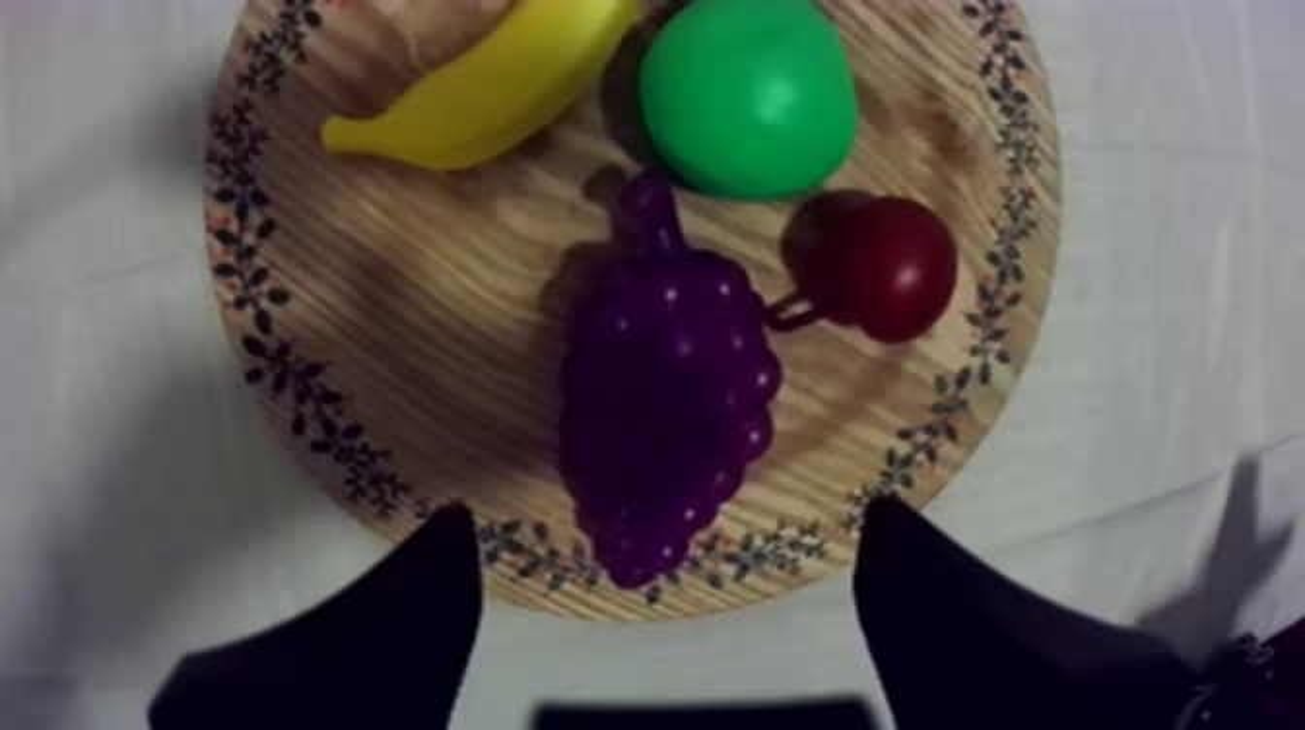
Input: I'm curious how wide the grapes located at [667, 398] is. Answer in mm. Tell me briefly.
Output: Something like 68mm.
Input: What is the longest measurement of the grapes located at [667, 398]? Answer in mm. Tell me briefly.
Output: 129mm, roughly.
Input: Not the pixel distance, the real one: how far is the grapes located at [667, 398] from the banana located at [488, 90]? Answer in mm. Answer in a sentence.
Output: I'd say 107mm.
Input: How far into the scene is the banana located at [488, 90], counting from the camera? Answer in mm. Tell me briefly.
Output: Close to 211mm.
